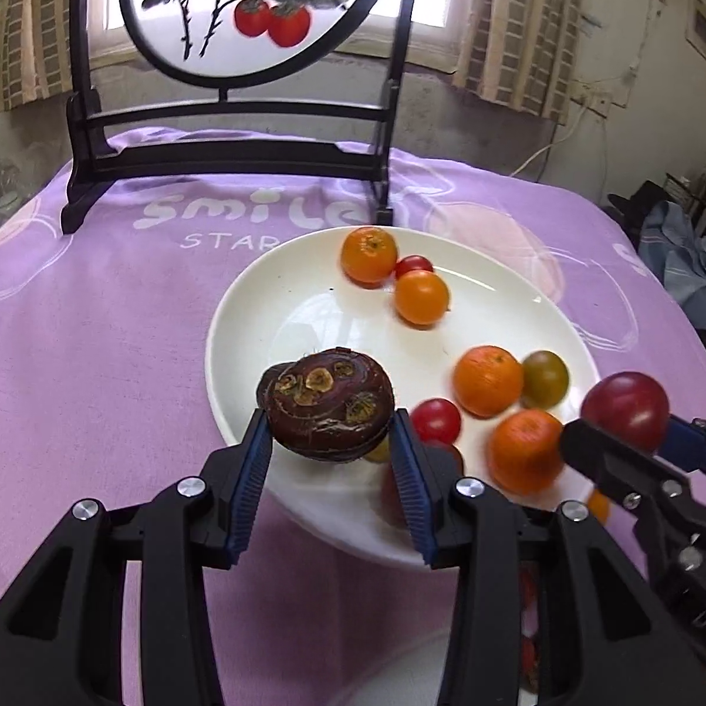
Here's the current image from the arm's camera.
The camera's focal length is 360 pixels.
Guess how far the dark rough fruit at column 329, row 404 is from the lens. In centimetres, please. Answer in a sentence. Looking through the camera, the dark rough fruit at column 329, row 404 is about 10.9 centimetres away.
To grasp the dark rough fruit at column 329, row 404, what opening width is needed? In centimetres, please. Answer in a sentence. Edge to edge, the dark rough fruit at column 329, row 404 spans 4.1 centimetres.
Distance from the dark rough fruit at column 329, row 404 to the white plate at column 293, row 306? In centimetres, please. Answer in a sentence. The estimated distance from the dark rough fruit at column 329, row 404 to the white plate at column 293, row 306 is 14.9 centimetres.
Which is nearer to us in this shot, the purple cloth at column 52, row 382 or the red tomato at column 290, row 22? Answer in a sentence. In the comparison between the purple cloth at column 52, row 382 and the red tomato at column 290, row 22, the closer to the camera is the purple cloth.
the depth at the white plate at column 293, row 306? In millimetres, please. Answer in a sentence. The distance between the lens and the white plate at column 293, row 306 is 251 millimetres.
